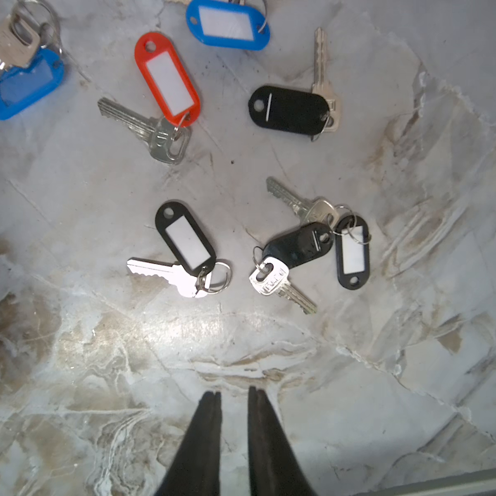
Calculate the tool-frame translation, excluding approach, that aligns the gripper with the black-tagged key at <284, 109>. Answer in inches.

1.1 in to the right, 3.2 in up

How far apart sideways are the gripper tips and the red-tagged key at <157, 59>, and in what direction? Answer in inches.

1.8 in to the left

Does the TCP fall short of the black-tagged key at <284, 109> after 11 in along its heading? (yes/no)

No

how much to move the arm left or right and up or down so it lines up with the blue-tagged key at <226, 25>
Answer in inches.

0.3 in to the left, 4.7 in up

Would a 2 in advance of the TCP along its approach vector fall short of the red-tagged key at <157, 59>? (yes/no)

Yes

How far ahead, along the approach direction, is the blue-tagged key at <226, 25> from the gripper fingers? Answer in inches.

4.6 in

